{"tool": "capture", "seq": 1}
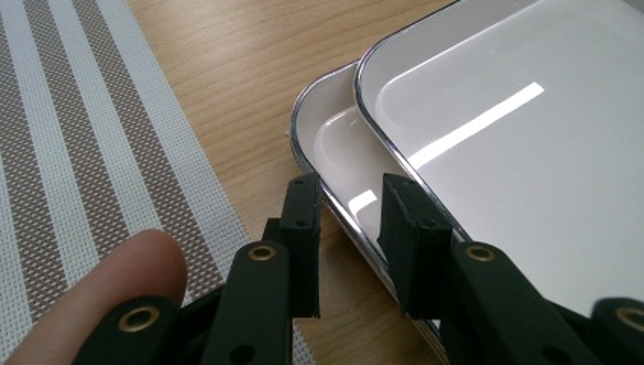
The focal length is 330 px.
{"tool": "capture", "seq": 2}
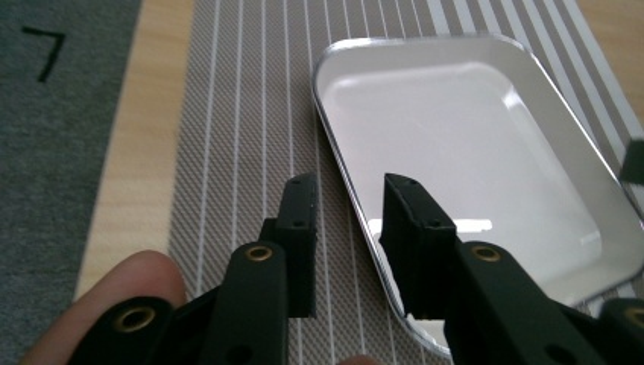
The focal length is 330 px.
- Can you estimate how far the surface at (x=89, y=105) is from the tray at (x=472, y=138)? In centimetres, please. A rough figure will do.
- The estimated distance from the surface at (x=89, y=105) to the tray at (x=472, y=138) is 92 cm.
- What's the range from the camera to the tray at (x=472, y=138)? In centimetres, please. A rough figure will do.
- The tray at (x=472, y=138) lies at roughly 19 cm from the camera.
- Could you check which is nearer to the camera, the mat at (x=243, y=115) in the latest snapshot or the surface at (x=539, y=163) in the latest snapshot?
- Between the mat at (x=243, y=115) in the latest snapshot and the surface at (x=539, y=163) in the latest snapshot, the one closer to the camera is the mat at (x=243, y=115) in the latest snapshot.
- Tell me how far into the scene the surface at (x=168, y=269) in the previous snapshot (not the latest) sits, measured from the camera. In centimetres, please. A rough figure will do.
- The range from the camera to the surface at (x=168, y=269) in the previous snapshot (not the latest) is 7 cm.
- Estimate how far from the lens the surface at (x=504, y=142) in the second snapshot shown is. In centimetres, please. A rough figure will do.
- The camera's distance to the surface at (x=504, y=142) in the second snapshot shown comes out to 19 cm.
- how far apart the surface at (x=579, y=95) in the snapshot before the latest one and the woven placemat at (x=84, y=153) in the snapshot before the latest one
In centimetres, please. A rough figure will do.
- distance from the surface at (x=579, y=95) in the snapshot before the latest one to the woven placemat at (x=84, y=153) in the snapshot before the latest one is roughly 23 cm
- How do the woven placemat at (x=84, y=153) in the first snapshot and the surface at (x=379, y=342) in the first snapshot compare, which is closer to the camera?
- The woven placemat at (x=84, y=153) in the first snapshot and the surface at (x=379, y=342) in the first snapshot differ in depth, and the closer of them is the surface at (x=379, y=342) in the first snapshot.
